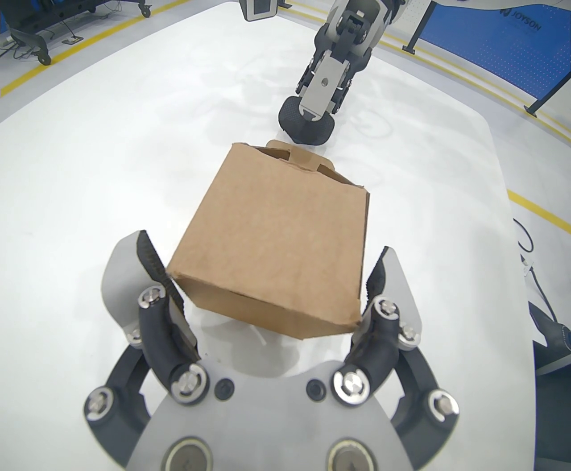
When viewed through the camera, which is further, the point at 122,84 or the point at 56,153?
the point at 122,84

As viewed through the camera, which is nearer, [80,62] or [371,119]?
[371,119]

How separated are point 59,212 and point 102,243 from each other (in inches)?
1.88

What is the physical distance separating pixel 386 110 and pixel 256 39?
0.828 ft

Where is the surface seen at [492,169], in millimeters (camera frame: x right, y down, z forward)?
(351, -112, 317)

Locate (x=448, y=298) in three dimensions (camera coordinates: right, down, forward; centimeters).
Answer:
(16.6, 5.6, 19.5)

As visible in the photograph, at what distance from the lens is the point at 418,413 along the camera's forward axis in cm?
6.1

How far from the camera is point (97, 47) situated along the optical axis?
134.6 centimetres

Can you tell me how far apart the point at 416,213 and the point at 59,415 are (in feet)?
1.111

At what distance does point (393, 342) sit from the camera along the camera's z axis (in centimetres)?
7.5

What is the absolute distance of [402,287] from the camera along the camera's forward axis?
0.316ft

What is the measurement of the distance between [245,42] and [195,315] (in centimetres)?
43.0

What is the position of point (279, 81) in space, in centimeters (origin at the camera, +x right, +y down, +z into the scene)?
(0.9, -22.8, 30.2)

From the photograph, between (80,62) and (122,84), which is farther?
(80,62)

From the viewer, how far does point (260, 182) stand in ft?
0.362

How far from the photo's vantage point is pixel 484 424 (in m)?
0.148

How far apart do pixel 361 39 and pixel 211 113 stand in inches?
6.55

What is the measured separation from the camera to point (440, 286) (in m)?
0.199

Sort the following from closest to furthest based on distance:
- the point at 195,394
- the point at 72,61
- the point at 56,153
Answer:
the point at 195,394
the point at 56,153
the point at 72,61

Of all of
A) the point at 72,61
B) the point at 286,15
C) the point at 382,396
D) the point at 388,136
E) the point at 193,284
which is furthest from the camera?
the point at 286,15

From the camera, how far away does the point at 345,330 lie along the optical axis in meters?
0.093

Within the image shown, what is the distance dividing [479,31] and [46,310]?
352.0 centimetres

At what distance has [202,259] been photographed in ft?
0.277
